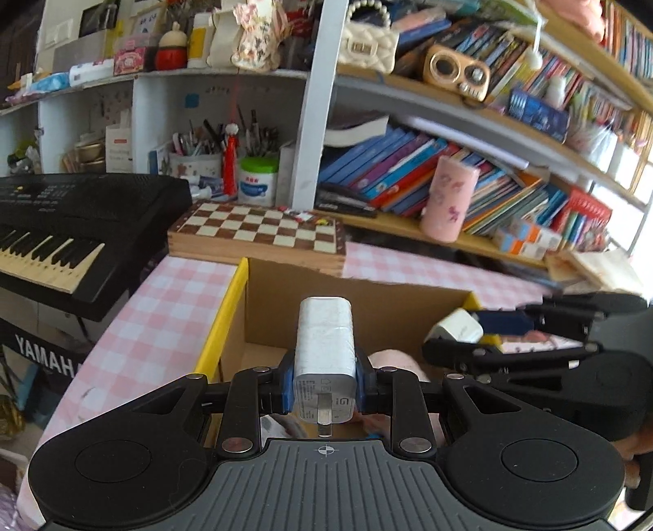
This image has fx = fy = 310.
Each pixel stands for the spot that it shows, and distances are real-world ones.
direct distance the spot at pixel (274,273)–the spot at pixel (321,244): 19 centimeters.
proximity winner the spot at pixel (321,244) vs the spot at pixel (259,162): The spot at pixel (321,244).
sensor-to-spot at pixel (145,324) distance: 33 centimeters.
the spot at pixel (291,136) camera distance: 72 centimeters.
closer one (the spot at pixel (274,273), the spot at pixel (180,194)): The spot at pixel (274,273).
